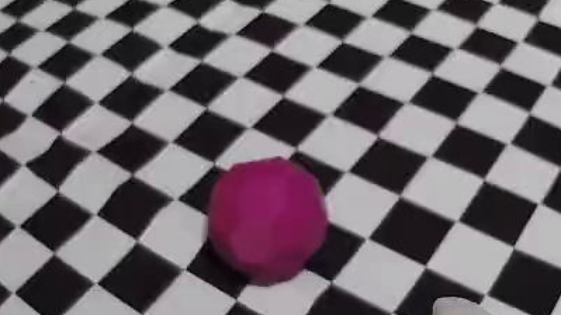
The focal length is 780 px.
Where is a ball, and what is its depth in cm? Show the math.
Location: (267, 218)
Edge pixels: (217, 178), (314, 253)
Size in pixels = √((314 − 217)² + (253 − 178)²) = 123 px
Real size ≈ 3.4 cm
Distance from the camera = focal length × real size / size in pixels = 780 × 3.4 / 123 = 21.6 cm
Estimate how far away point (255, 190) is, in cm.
20.5
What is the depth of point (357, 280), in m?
0.226
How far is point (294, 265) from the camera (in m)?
0.212
